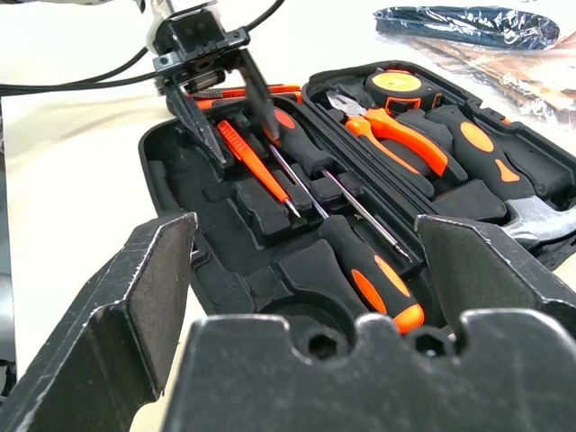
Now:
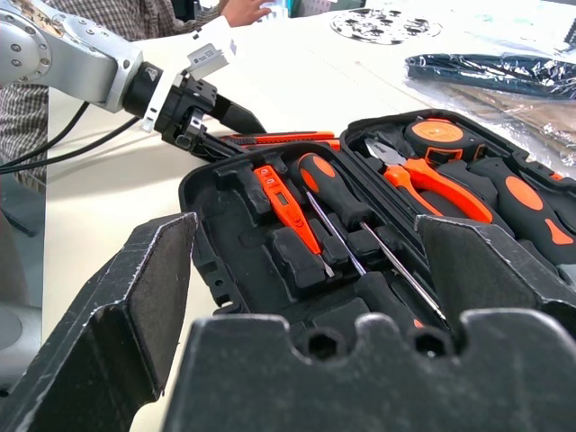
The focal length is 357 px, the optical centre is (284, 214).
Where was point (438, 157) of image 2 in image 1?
[398, 106]
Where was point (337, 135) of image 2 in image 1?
[298, 88]
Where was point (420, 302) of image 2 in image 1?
[380, 240]
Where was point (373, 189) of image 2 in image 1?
[335, 139]
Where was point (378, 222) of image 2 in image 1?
[340, 170]
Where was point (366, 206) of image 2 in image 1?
[328, 155]
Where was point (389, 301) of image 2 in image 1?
[351, 240]
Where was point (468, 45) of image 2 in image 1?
out of view
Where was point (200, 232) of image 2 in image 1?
[163, 187]
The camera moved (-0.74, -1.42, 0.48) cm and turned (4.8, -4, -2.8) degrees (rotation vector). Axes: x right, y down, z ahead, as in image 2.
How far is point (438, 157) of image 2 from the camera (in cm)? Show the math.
In image 1: (398, 106)
Lens distortion: small
Without the rotation = (398, 106) rotated by (-4.8, 4, 2.8) degrees = (428, 142)
Disparity in y = 142 - 157 = -15 px
Pixels from centre = 142 - 214 = -72 px
Depth = (focal length × move down - pixels from centre × move ahead) / disparity = (357 × (-1.42) - (-72) × 0.48) / (-15) = (-506.94 - (-34.56)) / (-15) = -472.38 / (-15) = 31.5 cm
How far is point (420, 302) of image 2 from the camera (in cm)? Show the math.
In image 1: (380, 240)
Lens distortion: small
Without the rotation = (380, 240) rotated by (-4.8, 4, 2.8) degrees = (406, 277)
Disparity in y = 277 - 302 = -25 px
Pixels from centre = 277 - 214 = 63 px
Depth = (focal length × move down - pixels from centre × move ahead) / disparity = (357 × (-1.42) - 63 × 0.48) / (-25) = (-506.94 - 30.24) / (-25) = -537.18 / (-25) = 21.5 cm
